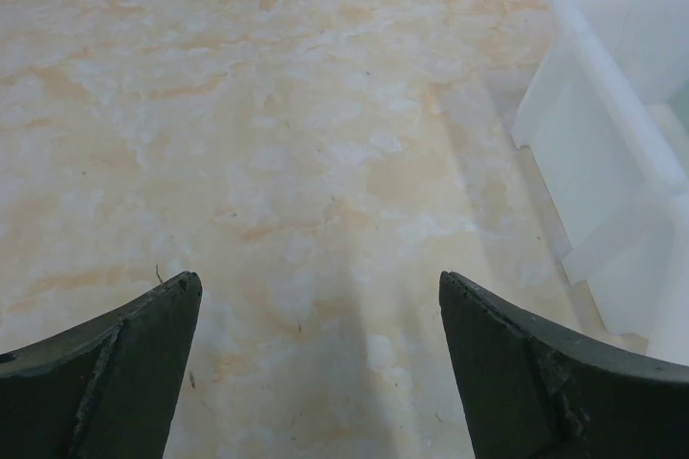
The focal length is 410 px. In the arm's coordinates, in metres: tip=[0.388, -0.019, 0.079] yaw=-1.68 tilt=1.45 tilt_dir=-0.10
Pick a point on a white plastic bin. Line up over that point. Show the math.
White plastic bin: at (605, 123)
Where the gripper would land: (326, 338)
Offset right in the image ~ 0.125 m
Offset up in the image ~ 0.070 m
Image right, in the arm's axes = (cos(yaw), sin(yaw)) = (cos(-1.68), sin(-1.68)) = (-0.109, -0.994)
Image up, in the arm's axes = (-sin(yaw), cos(yaw)) = (0.994, -0.109)
Move = offset right * image right + offset up * image up = 0.125 * (-0.109, -0.994) + 0.070 * (0.994, -0.109) = (0.056, -0.132) m
Goal = tip + move = (0.388, -0.019) + (0.056, -0.132) = (0.444, -0.151) m
Length of the move = sqrt(0.056**2 + (-0.132)**2) = 0.143 m
Already lined up (within 0.02 m)? 0.143 >= 0.02, so no
